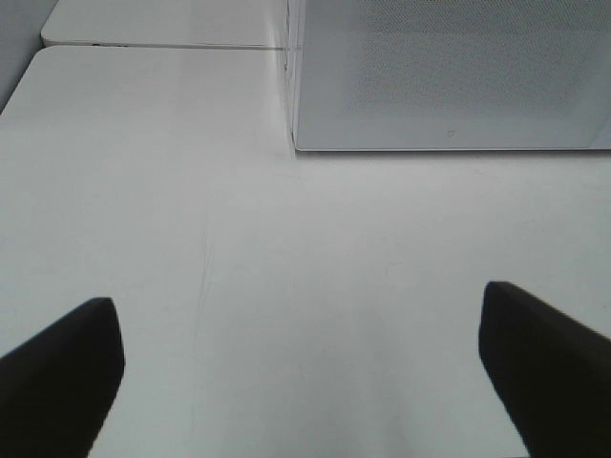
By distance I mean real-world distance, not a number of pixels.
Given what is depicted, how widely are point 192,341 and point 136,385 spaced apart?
5.1cm

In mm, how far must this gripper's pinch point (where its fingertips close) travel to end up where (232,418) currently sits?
254

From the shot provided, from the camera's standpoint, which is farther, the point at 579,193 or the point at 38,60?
the point at 38,60

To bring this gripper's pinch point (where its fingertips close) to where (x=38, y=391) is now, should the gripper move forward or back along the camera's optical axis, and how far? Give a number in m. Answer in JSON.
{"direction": "back", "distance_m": 0.035}

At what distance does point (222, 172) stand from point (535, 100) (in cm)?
33.7

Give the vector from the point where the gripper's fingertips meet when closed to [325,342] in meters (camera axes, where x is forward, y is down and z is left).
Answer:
(0.262, 0.077, -0.017)

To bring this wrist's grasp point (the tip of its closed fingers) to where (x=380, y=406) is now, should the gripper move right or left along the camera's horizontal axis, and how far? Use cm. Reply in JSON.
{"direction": "right", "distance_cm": 5.6}

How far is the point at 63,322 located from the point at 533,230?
46.5 centimetres

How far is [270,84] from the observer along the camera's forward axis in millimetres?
633

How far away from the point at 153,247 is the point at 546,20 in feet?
1.356

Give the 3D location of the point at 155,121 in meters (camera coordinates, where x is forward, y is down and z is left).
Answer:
(0.568, -0.104, 0.178)

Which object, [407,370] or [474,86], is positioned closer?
[407,370]

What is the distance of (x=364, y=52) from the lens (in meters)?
0.440

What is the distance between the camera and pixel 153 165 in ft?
1.694

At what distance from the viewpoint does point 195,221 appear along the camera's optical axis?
464 millimetres

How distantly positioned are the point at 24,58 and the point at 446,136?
563 millimetres

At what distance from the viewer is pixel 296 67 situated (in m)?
0.456

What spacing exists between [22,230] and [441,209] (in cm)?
41.0

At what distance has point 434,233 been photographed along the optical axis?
1.527 ft

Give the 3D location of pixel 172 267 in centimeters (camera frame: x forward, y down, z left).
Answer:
(42.6, 5.4, 11.9)

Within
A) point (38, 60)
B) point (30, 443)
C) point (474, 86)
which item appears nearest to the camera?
point (30, 443)

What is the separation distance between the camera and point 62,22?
2.352 feet

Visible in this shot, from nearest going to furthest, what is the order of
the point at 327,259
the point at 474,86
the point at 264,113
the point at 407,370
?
the point at 407,370, the point at 327,259, the point at 474,86, the point at 264,113

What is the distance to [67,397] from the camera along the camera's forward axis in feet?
0.314

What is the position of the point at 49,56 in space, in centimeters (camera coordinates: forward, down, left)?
(65.5, -20.9, 35.1)

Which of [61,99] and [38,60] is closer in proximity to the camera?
[61,99]

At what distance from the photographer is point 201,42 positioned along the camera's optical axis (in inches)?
27.47
